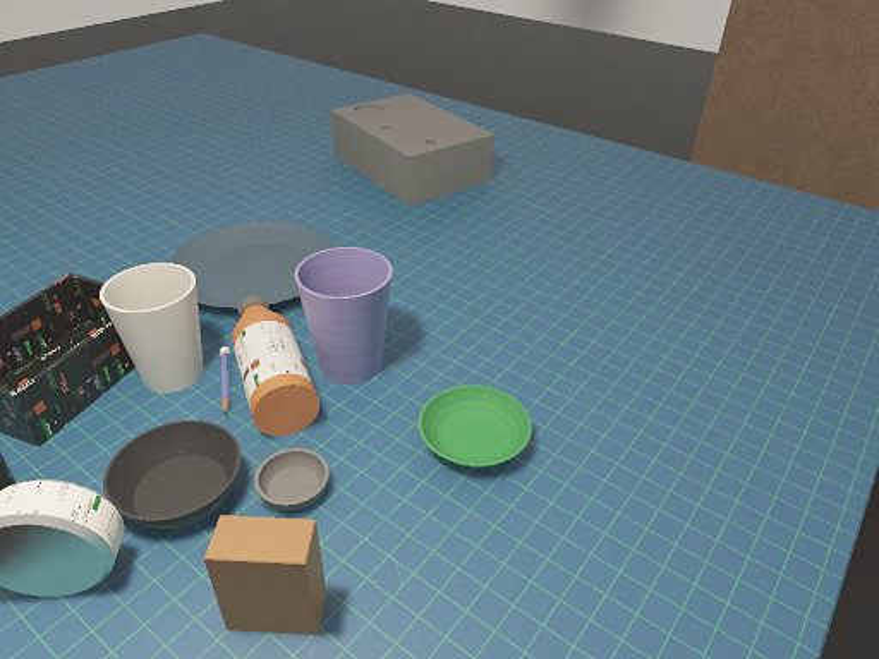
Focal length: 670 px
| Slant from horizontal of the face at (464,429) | 0° |
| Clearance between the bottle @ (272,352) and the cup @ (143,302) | 0.028 m |
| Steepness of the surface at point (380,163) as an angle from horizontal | 90° |
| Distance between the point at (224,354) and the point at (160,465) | 0.139 m |
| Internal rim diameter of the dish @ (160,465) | 0.094 m |
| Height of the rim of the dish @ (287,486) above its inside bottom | 0.013 m |
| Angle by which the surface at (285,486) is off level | 0° |
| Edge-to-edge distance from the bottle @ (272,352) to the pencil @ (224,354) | 0.013 m |
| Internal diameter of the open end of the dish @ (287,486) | 0.050 m |
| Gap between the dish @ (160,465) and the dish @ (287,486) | 0.013 m |
